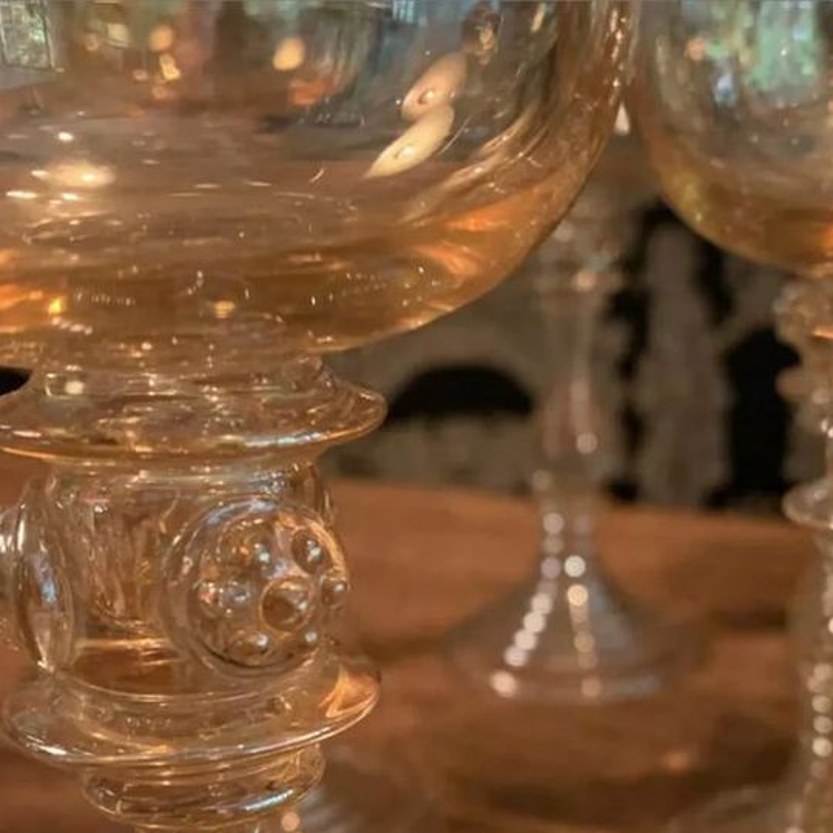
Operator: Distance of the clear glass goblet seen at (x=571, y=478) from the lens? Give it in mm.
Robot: Its depth is about 673 mm.
